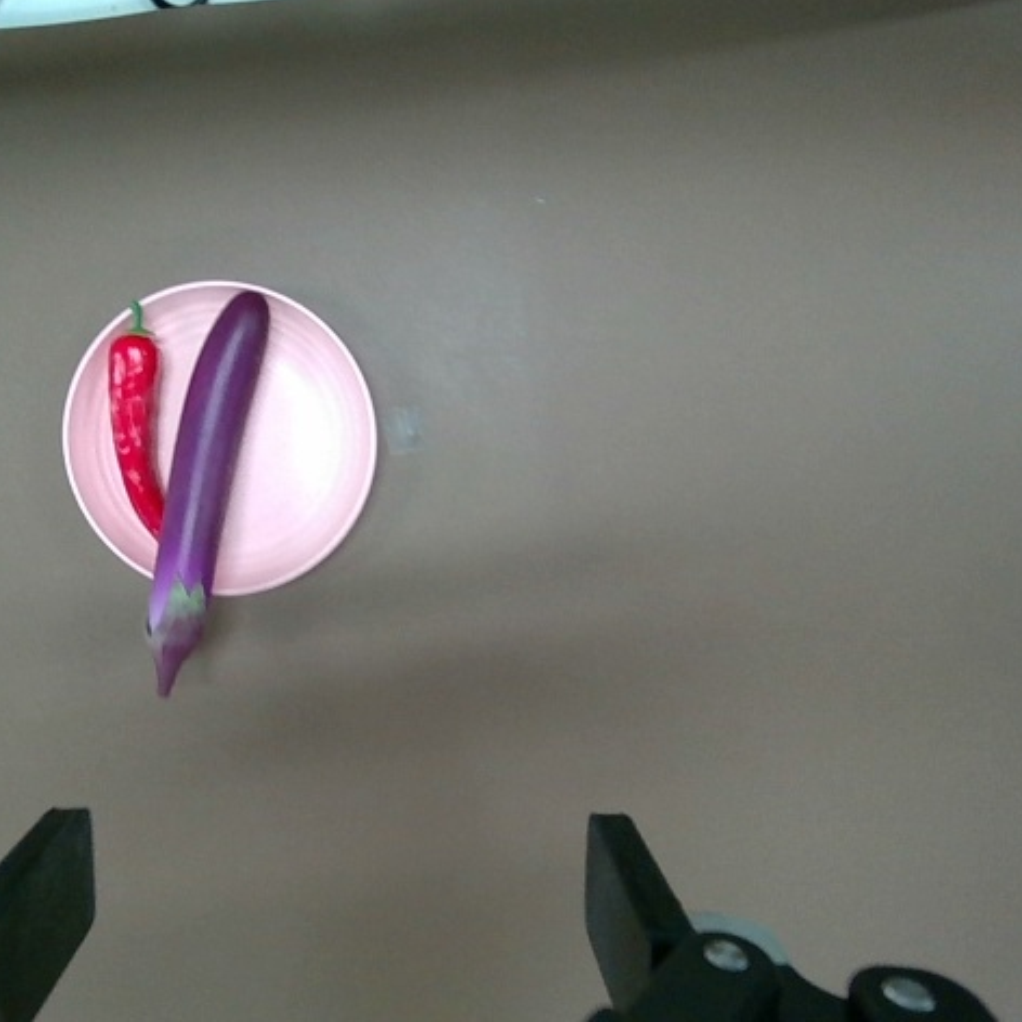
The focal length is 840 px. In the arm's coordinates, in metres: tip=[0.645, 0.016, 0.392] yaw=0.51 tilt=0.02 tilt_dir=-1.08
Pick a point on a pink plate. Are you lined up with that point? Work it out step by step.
Pink plate: pixel (306, 470)
Going straight down, the gripper lands at: (382, 539)
Gap right in the picture ~ -0.048 m
Gap up in the picture ~ 0.047 m
Picture right, in the arm's axes = (cos(yaw), sin(yaw)) = (cos(0.51), sin(0.51)) = (0.873, 0.488)
Picture up, in the arm's axes = (-sin(yaw), cos(yaw)) = (-0.488, 0.873)
Move = gap right * picture right + gap up * picture up = -0.048 * (0.873, 0.488) + 0.047 * (-0.488, 0.873) = (-0.065, 0.018) m
Target = tip + move = (0.645, 0.016) + (-0.065, 0.018) = (0.580, 0.034) m
Distance to move = sqrt((-0.065)**2 + 0.018**2) = 0.067 m
Lined up (within 0.02 m)? 0.067 >= 0.02, so no
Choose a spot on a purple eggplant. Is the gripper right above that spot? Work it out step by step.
Purple eggplant: pixel (224, 382)
Going straight down, the gripper lands at: (382, 539)
Gap right in the picture ~ -0.094 m
Gap up in the picture ~ 0.104 m
Picture right, in the arm's axes = (cos(yaw), sin(yaw)) = (cos(0.51), sin(0.51)) = (0.873, 0.488)
Picture up, in the arm's axes = (-sin(yaw), cos(yaw)) = (-0.488, 0.873)
Move = gap right * picture right + gap up * picture up = -0.094 * (0.873, 0.488) + 0.104 * (-0.488, 0.873) = (-0.133, 0.045) m
Target = tip + move = (0.645, 0.016) + (-0.133, 0.045) = (0.512, 0.061) m
Distance to move = sqrt((-0.133)**2 + 0.045**2) = 0.140 m
Lined up (within 0.02 m)? 0.140 >= 0.02, so no
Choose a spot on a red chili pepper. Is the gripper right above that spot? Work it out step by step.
Red chili pepper: pixel (137, 362)
Going straight down, the gripper lands at: (382, 539)
Gap right in the picture ~ -0.149 m
Gap up in the picture ~ 0.118 m
Picture right, in the arm's axes = (cos(yaw), sin(yaw)) = (cos(0.51), sin(0.51)) = (0.873, 0.488)
Picture up, in the arm's axes = (-sin(yaw), cos(yaw)) = (-0.488, 0.873)
Move = gap right * picture right + gap up * picture up = -0.149 * (0.873, 0.488) + 0.118 * (-0.488, 0.873) = (-0.188, 0.030) m
Target = tip + move = (0.645, 0.016) + (-0.188, 0.030) = (0.457, 0.046) m
Distance to move = sqrt((-0.188)**2 + 0.030**2) = 0.190 m
Lined up (within 0.02 m)? 0.190 >= 0.02, so no
